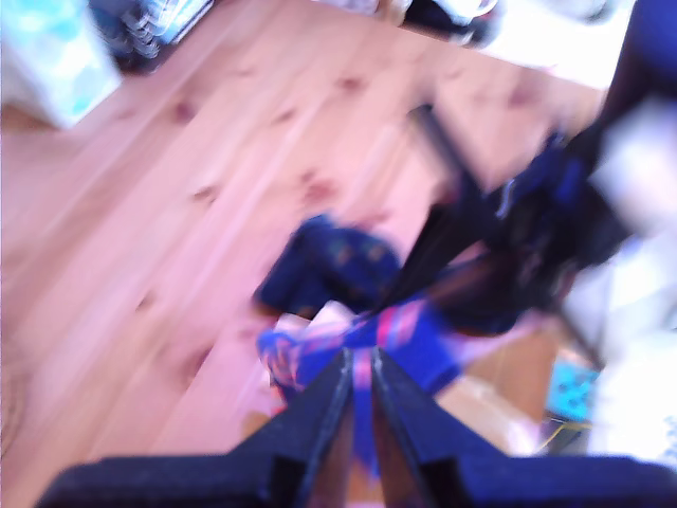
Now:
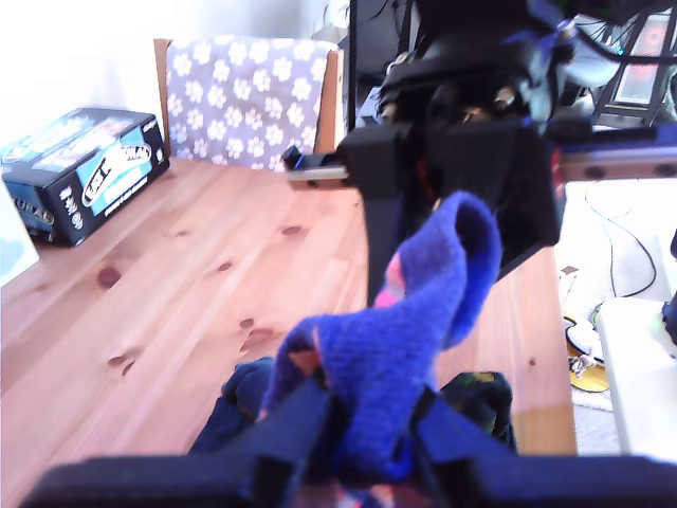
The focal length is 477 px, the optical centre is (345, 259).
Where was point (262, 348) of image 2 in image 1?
[319, 204]
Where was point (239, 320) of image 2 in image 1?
[301, 172]
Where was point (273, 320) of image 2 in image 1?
[330, 176]
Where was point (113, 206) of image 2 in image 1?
[183, 34]
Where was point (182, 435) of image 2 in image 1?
[256, 264]
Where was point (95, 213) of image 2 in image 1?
[168, 40]
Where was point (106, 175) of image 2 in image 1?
[176, 1]
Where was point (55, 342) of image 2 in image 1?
[147, 170]
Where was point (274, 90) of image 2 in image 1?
out of view
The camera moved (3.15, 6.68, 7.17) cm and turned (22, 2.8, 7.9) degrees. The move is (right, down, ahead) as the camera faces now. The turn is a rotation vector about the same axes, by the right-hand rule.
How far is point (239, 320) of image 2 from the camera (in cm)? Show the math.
In image 1: (301, 172)
Lens distortion: small
Without the rotation = (301, 172) rotated by (-22, -2.8, -7.9) degrees = (278, 366)
Parallax in y = 366 - 320 = 46 px
Pixels from centre = 366 - 259 = 107 px
Depth = (focal length * move down - pixels from centre * move ahead) / parallax = (477 * 6.68 - 107 * 7.17) / 46 = (3186.36 - 767.19) / 46 = 2419.17 / 46 = 52.6 cm
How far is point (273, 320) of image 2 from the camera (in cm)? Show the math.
In image 1: (330, 176)
Lens distortion: small
Without the rotation = (330, 176) rotated by (-22, -2.8, -7.9) degrees = (308, 366)
Parallax in y = 366 - 320 = 46 px
Pixels from centre = 366 - 259 = 107 px
Depth = (focal length * move down - pixels from centre * move ahead) / parallax = (477 * 6.68 - 107 * 7.17) / 46 = (3186.36 - 767.19) / 46 = 2419.17 / 46 = 52.6 cm
